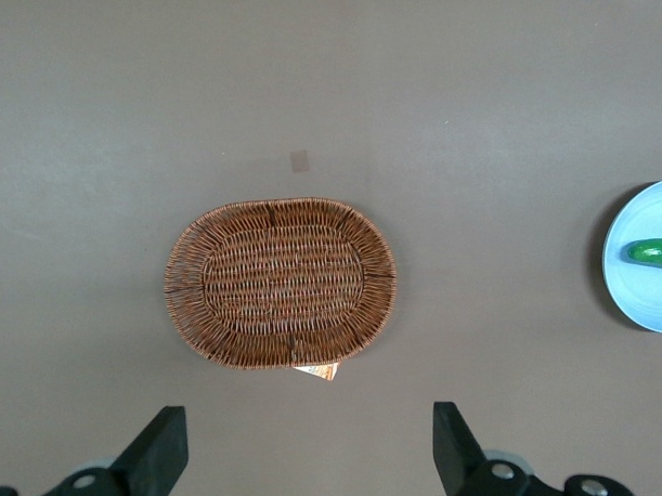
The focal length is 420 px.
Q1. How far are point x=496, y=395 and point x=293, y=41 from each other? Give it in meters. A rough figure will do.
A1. approx. 0.57 m

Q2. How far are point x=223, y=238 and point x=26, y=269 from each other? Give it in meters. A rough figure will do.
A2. approx. 0.28 m

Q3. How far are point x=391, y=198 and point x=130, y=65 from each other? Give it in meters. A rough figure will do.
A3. approx. 0.39 m

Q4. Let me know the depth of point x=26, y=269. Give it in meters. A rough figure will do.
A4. approx. 0.58 m

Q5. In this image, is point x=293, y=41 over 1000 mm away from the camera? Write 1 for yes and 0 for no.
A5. 0

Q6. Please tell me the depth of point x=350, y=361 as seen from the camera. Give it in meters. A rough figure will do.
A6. approx. 0.60 m

